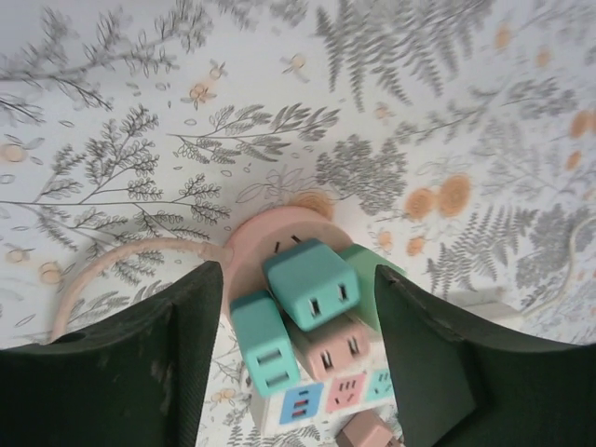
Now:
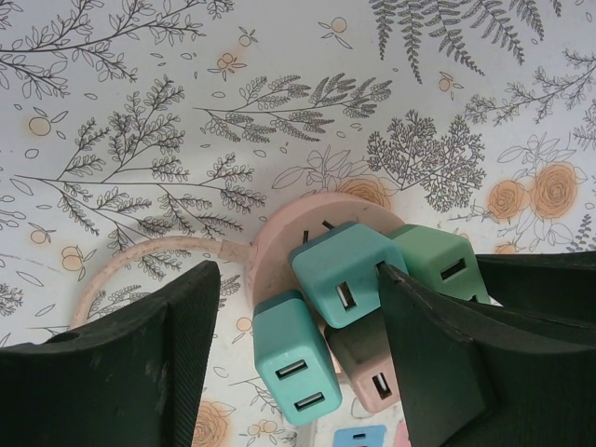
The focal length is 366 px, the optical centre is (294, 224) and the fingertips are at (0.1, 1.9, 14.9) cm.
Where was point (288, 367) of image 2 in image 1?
[266, 354]
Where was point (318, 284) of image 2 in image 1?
[294, 297]
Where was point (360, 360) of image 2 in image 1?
[311, 340]
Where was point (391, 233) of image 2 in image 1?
[343, 250]
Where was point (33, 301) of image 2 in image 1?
[12, 313]
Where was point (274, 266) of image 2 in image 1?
[248, 269]
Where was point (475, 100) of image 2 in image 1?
[402, 125]
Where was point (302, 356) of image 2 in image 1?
[278, 346]
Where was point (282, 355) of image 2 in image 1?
[264, 346]
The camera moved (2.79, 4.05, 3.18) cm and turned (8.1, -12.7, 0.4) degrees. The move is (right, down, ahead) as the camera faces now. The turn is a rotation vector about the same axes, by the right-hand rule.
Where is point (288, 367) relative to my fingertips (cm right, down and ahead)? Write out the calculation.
In image 1: (266, 354)
Lens distortion: small
Without the rotation = (266, 354) rotated by (-8.1, 12.7, -0.4) degrees = (350, 417)
Parallax in x = 350 - 288 = 62 px
Pixels from centre = 350 - 294 = 56 px
Depth = (focal length * move right - pixels from centre * move ahead) / parallax = (366 * 2.79 - 56 * 3.18) / 62 = (1021.14 - 178.08) / 62 = 843.06 / 62 = 13.6 cm
Right of the camera = (x - centre x) * depth / focal length = (288 - 294) * 13.6 / 366 = -0.2 cm
Down from the camera = (y - centre y) * depth / focal length = (367 - 224) * 13.6 / 366 = 5.3 cm
From the fingertips = (right, down, depth) - fingertips = (-0.2, 5.3, 13.6) - (0.1, 1.9, 14.9) = (-0.3, 3.4, -1.3) cm
Between the fingers? maybe
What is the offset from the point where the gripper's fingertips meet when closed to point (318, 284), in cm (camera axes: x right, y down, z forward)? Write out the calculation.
In image 1: (294, 297)
Lens distortion: small
Without the rotation = (294, 297) rotated by (-8.1, 12.7, -0.4) degrees = (379, 355)
Parallax in y = 355 - 284 = 71 px
Pixels from centre = 355 - 224 = 131 px
Depth = (focal length * move down - pixels from centre * move ahead) / parallax = (366 * 4.05 - 131 * 3.18) / 71 = (1482.3 - 416.58) / 71 = 1065.72 / 71 = 15.0 cm
Right of the camera = (x - centre x) * depth / focal length = (318 - 294) * 15.0 / 366 = 1.0 cm
Down from the camera = (y - centre y) * depth / focal length = (284 - 224) * 15.0 / 366 = 2.5 cm
From the fingertips = (right, down, depth) - fingertips = (1.0, 2.5, 15.0) - (0.1, 1.9, 14.9) = (0.9, 0.6, 0.1) cm
Between the fingers? yes
